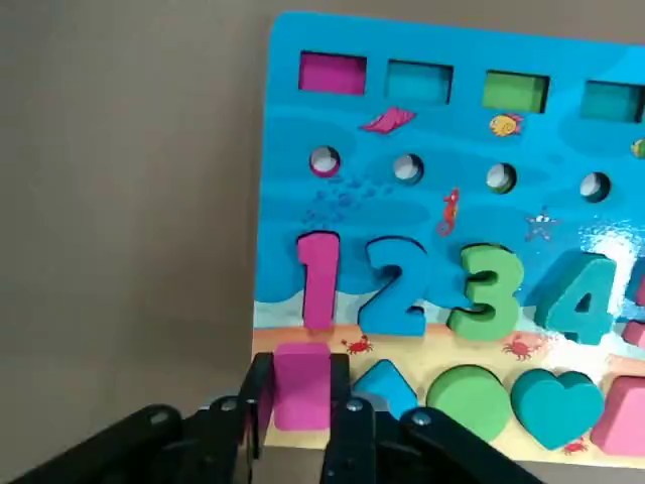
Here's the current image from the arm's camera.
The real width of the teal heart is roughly 33 millimeters.
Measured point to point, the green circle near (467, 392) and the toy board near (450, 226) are 70 millimeters apart.
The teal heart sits 163 millimeters from the camera.
